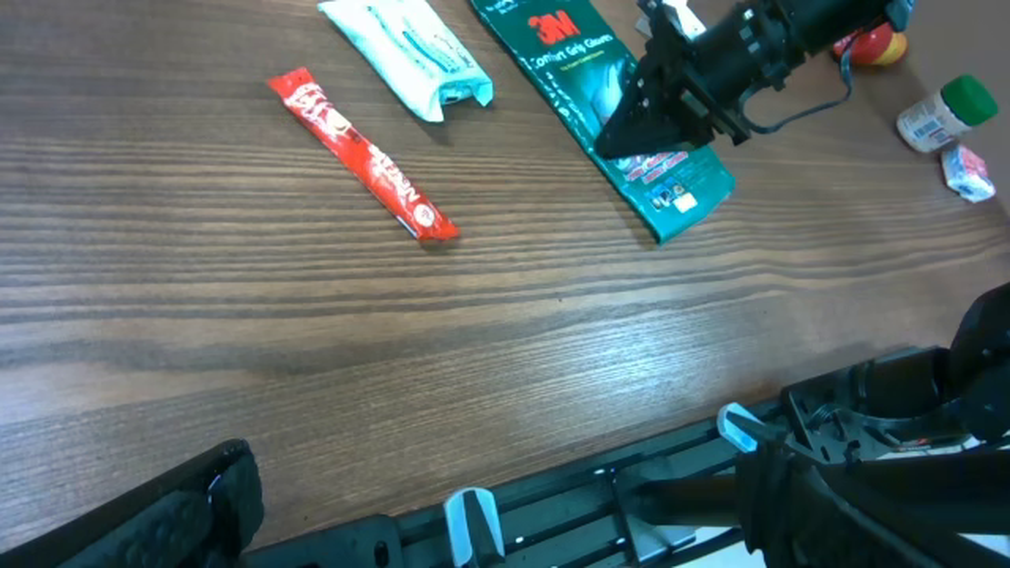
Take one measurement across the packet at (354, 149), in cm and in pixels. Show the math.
Actual size: about 14.9 cm
Edges: (284, 75), (439, 238)
Apparent size = sqrt((439 - 284)^2 + (238 - 75)^2) = 225 px
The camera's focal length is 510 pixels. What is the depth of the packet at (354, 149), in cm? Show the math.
Distance from the camera = focal length * actual size / apparent size = 510 * 14.9 / 225 = 33.8 cm
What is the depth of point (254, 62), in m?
0.345
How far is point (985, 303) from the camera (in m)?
0.342
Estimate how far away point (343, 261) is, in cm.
31.4
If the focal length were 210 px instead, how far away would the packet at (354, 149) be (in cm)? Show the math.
Distance from the camera = focal length * actual size / apparent size = 210 * 14.9 / 225 = 13.9 cm
